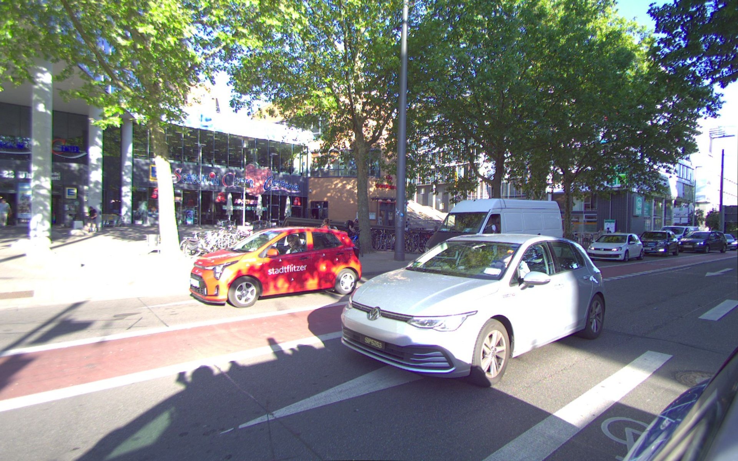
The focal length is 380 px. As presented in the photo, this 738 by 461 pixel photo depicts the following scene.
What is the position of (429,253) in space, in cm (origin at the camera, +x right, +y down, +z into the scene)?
(91, 36, 530)

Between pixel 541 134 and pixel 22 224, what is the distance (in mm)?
36210

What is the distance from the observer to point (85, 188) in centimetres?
2942

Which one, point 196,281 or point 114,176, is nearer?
point 196,281

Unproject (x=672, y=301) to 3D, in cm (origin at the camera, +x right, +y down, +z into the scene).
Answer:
(646, 152, 800)

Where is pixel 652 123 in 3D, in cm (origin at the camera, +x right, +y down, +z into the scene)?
(2154, -740, 2855)

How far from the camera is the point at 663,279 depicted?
11.5 m

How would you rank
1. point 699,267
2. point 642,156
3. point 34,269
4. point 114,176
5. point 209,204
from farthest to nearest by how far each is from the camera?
point 209,204 → point 114,176 → point 642,156 → point 699,267 → point 34,269

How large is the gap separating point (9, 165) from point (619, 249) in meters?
39.4

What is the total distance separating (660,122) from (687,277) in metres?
20.5

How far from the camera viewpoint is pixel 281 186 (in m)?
44.5

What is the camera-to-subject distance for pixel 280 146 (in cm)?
4409

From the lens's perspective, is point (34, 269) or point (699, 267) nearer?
point (34, 269)

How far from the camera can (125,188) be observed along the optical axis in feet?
112

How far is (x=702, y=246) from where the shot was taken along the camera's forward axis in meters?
27.9

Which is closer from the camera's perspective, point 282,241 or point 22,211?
point 282,241

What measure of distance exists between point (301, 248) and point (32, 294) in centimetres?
532

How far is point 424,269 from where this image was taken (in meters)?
4.74

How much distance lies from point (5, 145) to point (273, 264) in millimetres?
32675

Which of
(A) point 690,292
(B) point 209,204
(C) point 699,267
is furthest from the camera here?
(B) point 209,204

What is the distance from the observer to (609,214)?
5364cm

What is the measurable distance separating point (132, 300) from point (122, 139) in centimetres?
3274

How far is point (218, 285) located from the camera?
6.99 metres
